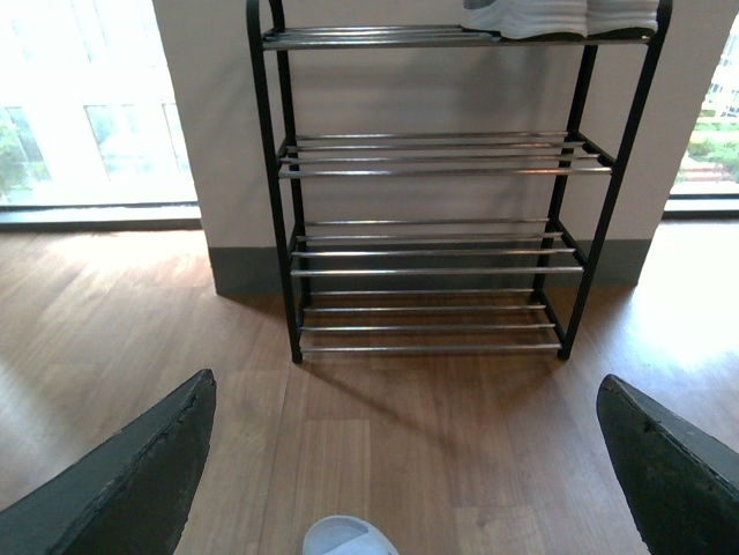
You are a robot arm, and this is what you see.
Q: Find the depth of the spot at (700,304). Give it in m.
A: about 0.995 m
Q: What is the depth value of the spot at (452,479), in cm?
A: about 64.6 cm
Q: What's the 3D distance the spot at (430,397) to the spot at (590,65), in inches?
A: about 24.1 in
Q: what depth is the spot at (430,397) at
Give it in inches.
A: about 30.4 in
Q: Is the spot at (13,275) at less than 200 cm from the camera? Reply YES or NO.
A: YES
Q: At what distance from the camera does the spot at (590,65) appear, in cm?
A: about 75.6 cm
